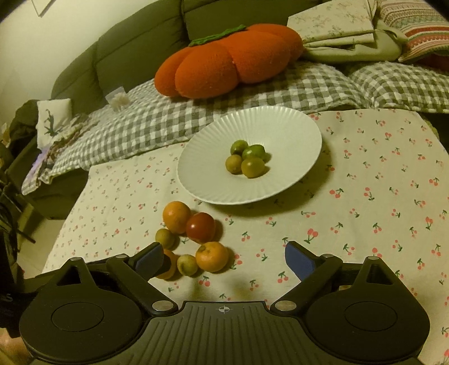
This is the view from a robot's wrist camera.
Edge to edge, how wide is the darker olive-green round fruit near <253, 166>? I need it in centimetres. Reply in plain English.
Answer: To grasp the darker olive-green round fruit near <253, 166>, the gripper must open about 3.2 cm.
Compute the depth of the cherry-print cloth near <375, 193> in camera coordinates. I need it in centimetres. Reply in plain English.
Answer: In camera coordinates, the cherry-print cloth near <375, 193> has a depth of 20.8 cm.
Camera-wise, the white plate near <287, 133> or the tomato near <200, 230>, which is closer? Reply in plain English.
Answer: Looking at the white plate near <287, 133> and the tomato near <200, 230>, the camera sits closer to the tomato.
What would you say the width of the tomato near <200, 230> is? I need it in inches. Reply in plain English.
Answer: The width of the tomato near <200, 230> is 1.4 in.
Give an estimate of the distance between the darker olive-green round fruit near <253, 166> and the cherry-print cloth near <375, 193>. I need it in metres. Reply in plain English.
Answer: The straight-line distance between the darker olive-green round fruit near <253, 166> and the cherry-print cloth near <375, 193> is 0.165 m.
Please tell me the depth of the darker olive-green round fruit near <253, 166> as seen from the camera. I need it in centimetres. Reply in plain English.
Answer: Along the camera's viewing axis, the darker olive-green round fruit near <253, 166> is 27.7 cm out.
